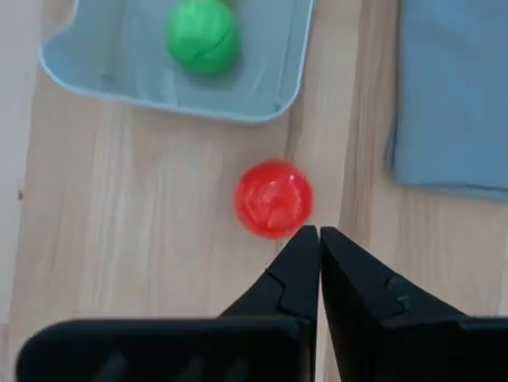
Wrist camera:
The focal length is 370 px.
If the photo were flipped upside down, which of the red toy ball near (274,193) or the green ball near (203,41) would end up nearer the bottom edge?
the green ball
Which of the red toy ball near (274,193) or the green ball near (203,41) sits with a smaller gap to the image's upper border?
the green ball
